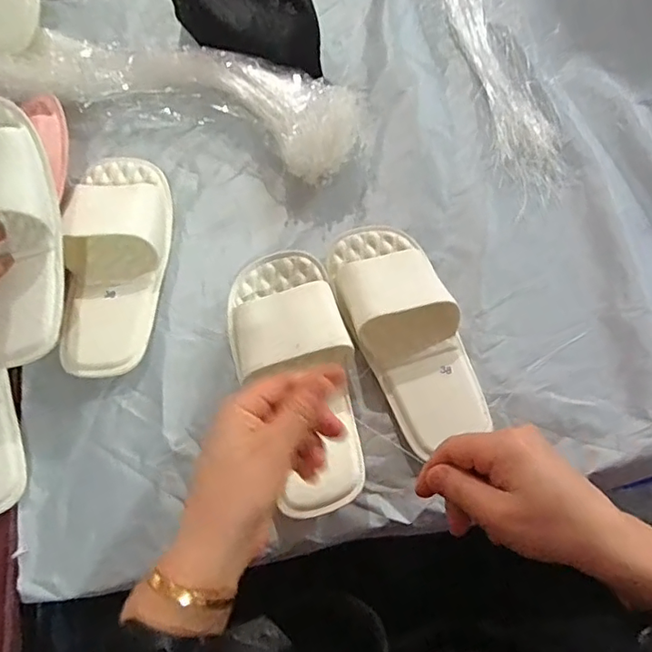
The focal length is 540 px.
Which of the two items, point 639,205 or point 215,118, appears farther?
point 215,118

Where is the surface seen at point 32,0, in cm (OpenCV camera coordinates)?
(-32.0, -35.6, 61.7)

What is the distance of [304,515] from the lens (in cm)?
42.0

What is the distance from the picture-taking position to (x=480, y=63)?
615 mm

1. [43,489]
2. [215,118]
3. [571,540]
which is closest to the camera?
[571,540]

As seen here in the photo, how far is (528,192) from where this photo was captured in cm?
55.5

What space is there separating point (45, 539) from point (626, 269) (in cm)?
56.3

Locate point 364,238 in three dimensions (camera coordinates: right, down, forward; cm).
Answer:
(3.8, -8.4, 52.6)

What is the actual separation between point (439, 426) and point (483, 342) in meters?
0.097

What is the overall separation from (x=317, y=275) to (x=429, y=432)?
6.90 inches

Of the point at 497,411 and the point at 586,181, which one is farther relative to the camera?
the point at 586,181

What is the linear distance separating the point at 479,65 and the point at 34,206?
483 mm

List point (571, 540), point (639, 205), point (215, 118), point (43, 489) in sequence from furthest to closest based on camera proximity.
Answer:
point (215, 118) > point (639, 205) > point (43, 489) > point (571, 540)

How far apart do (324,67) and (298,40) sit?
1.64 inches

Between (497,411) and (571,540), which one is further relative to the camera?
(497,411)

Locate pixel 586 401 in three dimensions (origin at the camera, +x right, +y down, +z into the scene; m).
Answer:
(0.229, 0.067, 0.466)

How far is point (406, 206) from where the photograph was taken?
554mm

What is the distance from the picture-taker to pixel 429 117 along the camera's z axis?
23.53 inches

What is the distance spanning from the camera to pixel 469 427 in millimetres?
450

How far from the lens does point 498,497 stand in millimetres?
316

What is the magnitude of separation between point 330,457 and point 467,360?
15.3 centimetres

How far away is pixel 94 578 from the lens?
43.7cm

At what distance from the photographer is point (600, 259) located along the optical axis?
1.693 feet
